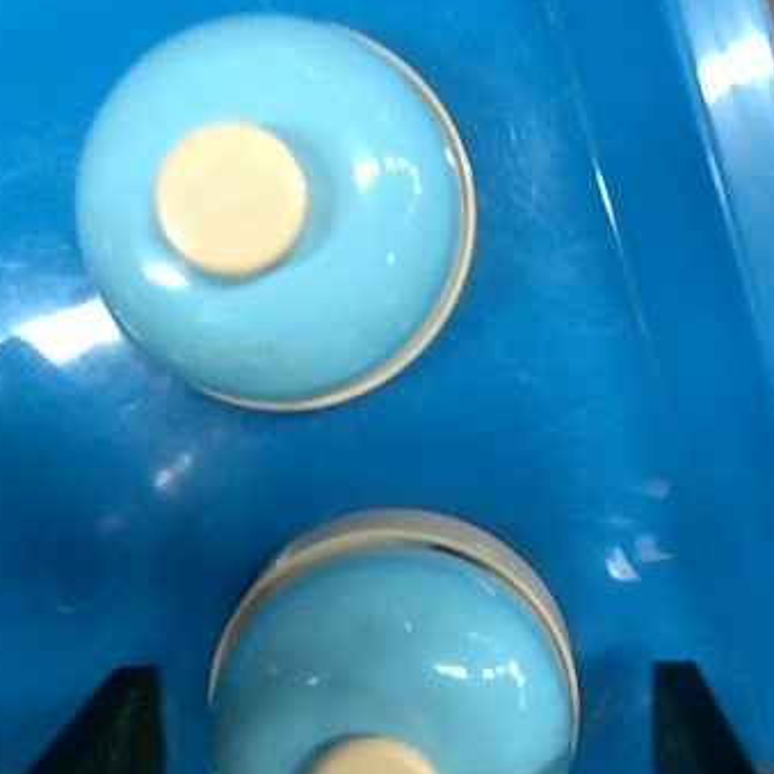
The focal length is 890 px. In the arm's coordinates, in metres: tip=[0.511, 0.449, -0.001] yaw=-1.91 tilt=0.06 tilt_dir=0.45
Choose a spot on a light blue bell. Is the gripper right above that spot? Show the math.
Light blue bell: pixel (389, 667)
Spot straight below the gripper: (406, 683)
Error right in the image ≈ 0.002 m
Error up in the image ≈ 0.019 m
Image right, in the arm's axes = (cos(yaw), sin(yaw)) = (cos(-1.91), sin(-1.91)) = (-0.333, -0.943)
Image up, in the arm's axes = (-sin(yaw), cos(yaw)) = (0.943, -0.333)
Move = error right × image right + error up × image up = 0.002 × (-0.333, -0.943) + 0.019 × (0.943, -0.333) = (0.017, -0.008) m
New position = tip + move = (0.511, 0.449) + (0.017, -0.008) = (0.528, 0.441) m
Distance to move = √(0.017² + (-0.008)²) = 0.019 m
Lined up (within 0.02 m)? 0.019 < 0.02, so yes
